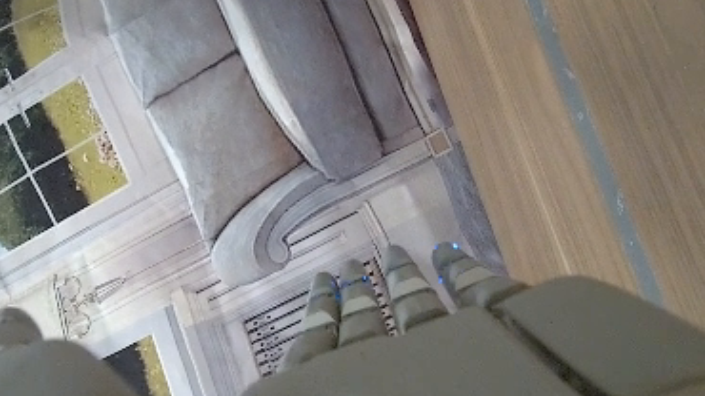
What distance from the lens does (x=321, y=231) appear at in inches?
21.22

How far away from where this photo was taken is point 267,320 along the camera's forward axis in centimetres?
52.5

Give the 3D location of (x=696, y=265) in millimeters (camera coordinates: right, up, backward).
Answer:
(153, -29, -215)

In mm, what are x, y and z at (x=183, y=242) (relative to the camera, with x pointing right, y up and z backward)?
(-232, -57, -549)

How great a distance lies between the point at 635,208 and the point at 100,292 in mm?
596

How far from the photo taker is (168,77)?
1.807 ft

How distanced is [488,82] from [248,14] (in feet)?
1.070

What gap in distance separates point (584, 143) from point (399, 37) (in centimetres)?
33.6

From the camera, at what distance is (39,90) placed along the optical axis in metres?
0.550

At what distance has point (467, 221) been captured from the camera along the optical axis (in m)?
0.538

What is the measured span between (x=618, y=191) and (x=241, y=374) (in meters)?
0.438

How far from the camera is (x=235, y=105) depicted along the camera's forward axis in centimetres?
55.4

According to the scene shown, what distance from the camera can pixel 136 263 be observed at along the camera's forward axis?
54.8cm

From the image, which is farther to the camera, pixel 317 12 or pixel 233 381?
pixel 317 12

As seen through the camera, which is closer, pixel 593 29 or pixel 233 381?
pixel 593 29

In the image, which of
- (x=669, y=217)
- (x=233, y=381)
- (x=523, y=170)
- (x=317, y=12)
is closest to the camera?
(x=669, y=217)

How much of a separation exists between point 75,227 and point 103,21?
10.56 inches

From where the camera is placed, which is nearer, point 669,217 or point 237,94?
point 669,217

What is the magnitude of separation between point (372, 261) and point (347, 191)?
87 mm

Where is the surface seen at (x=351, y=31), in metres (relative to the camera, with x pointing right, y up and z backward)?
(-0.007, 0.194, -0.561)

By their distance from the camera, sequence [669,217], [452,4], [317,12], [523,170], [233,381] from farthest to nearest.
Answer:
[317,12] > [233,381] > [452,4] > [523,170] > [669,217]

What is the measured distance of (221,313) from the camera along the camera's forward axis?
1.735ft

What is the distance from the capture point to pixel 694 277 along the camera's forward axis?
0.218 metres
